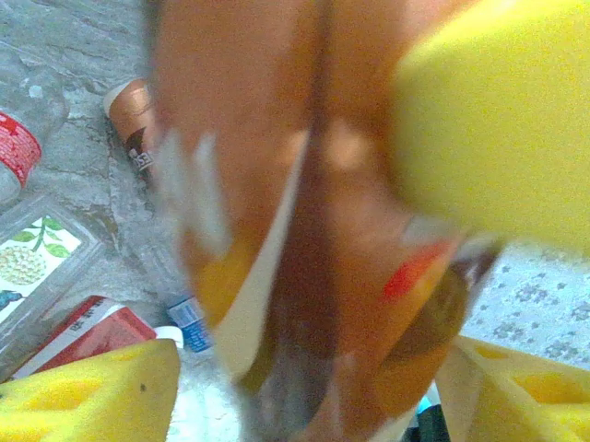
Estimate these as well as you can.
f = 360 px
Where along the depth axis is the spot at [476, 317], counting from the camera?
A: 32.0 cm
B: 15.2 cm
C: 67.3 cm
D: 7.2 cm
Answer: C
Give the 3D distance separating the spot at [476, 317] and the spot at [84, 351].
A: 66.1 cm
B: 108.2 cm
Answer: A
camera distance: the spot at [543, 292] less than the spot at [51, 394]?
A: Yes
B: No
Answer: B
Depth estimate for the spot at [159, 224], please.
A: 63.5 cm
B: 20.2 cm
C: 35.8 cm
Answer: C
